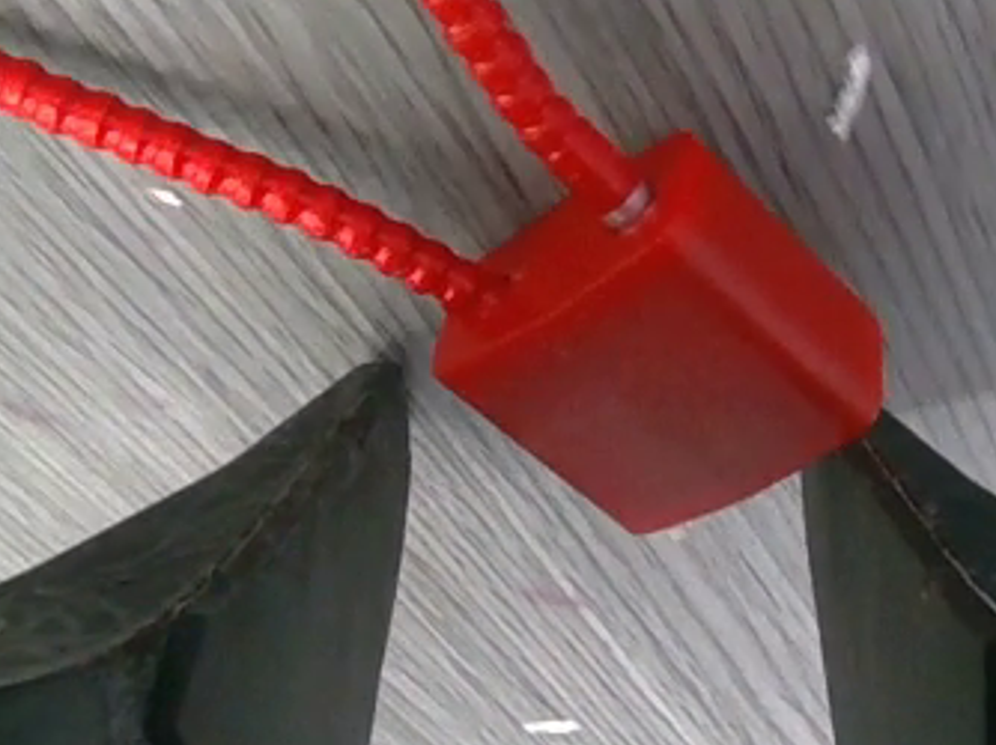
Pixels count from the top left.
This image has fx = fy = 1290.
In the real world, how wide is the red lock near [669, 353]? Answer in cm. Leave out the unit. 3.5
